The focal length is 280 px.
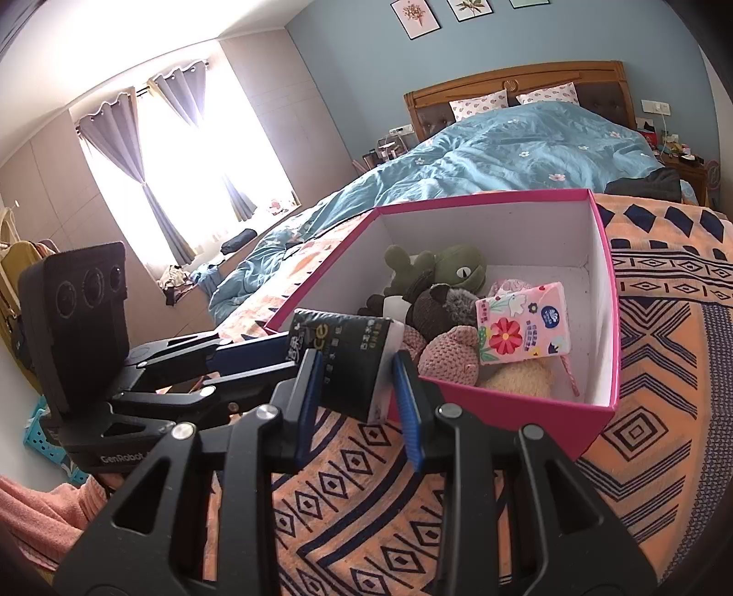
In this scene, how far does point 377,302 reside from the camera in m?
0.340

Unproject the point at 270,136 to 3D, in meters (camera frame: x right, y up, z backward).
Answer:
(-0.761, 1.364, -2.200)

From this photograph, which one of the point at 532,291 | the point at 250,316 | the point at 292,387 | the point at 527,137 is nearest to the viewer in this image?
the point at 292,387

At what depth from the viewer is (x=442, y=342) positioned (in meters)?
0.215

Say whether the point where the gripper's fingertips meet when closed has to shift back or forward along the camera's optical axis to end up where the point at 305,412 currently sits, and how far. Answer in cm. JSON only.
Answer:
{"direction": "back", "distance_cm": 4.9}

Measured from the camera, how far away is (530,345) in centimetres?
17.4

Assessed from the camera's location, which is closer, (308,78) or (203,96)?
(203,96)

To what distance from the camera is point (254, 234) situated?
2.274 metres

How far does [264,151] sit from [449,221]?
8.120 ft

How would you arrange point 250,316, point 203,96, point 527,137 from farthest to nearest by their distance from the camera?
point 203,96 → point 527,137 → point 250,316

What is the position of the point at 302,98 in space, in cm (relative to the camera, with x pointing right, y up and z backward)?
(-52.9, 189.5, -232.7)

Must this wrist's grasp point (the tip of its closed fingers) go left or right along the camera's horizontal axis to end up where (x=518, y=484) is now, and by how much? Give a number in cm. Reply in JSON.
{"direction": "right", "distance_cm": 4.3}

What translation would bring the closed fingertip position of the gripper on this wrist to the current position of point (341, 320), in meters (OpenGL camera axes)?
(-0.007, 0.021, -0.003)

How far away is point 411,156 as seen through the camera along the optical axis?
1424mm

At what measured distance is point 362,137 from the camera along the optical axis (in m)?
2.577

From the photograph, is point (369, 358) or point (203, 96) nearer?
point (369, 358)

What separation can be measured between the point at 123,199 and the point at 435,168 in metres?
2.278

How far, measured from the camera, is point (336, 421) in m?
0.273

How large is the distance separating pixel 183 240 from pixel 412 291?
7.739 ft

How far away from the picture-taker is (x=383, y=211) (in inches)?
15.52

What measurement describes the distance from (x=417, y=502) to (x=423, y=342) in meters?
0.145

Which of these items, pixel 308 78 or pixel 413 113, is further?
pixel 308 78

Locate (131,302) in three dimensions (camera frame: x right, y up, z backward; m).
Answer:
(-1.629, -0.105, -1.571)

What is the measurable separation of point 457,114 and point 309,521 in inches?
85.99

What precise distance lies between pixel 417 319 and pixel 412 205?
17.1cm

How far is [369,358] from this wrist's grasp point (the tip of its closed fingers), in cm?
1.5

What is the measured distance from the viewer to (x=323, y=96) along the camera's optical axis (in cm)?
247.6
